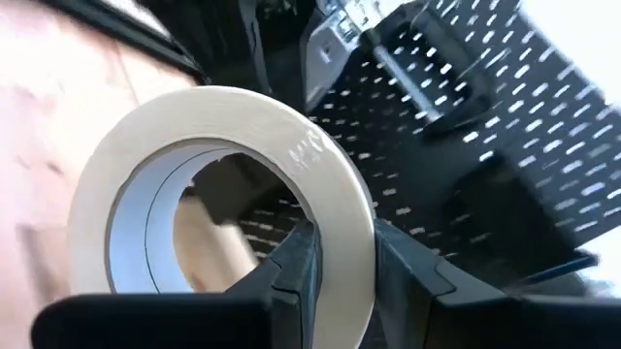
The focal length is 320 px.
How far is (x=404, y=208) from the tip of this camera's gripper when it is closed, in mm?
251

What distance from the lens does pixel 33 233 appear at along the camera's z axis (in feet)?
0.778

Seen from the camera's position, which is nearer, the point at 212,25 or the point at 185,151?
the point at 185,151

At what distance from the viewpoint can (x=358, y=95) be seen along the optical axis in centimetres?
36.8

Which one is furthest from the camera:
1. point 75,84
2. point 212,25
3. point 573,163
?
point 75,84

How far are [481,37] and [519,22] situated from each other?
36mm

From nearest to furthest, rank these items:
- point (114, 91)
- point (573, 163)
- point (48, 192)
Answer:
point (48, 192) < point (573, 163) < point (114, 91)

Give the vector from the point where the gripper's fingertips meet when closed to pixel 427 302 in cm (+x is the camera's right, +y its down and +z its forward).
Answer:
(1.2, 0.6, -4.9)

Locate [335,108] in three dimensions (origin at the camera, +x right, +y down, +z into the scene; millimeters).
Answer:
(28, -81, 378)

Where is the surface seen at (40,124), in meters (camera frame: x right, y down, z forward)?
(-0.262, -0.049, 0.298)

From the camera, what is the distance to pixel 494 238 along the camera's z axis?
12.25 inches

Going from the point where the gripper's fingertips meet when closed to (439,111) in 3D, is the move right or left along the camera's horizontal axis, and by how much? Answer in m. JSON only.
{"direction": "right", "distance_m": 0.123}

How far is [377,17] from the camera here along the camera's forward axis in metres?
0.352

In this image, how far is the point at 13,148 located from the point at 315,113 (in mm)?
291

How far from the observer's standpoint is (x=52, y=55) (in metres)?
0.367

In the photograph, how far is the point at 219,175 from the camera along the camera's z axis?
325 mm

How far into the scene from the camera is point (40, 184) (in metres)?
0.263

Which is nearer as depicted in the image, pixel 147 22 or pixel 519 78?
pixel 519 78

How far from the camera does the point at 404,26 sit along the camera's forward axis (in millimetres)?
346

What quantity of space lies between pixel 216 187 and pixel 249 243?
10.9cm

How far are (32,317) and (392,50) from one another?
0.391 m

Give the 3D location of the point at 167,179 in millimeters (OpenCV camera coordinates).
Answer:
(-58, 2, 125)

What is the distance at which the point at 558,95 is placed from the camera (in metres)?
0.301

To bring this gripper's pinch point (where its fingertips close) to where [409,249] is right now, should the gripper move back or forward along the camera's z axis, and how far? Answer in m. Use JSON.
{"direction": "back", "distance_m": 0.030}

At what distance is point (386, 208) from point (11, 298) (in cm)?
31.9

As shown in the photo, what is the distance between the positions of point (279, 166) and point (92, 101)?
38.4cm

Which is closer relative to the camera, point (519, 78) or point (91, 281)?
point (91, 281)
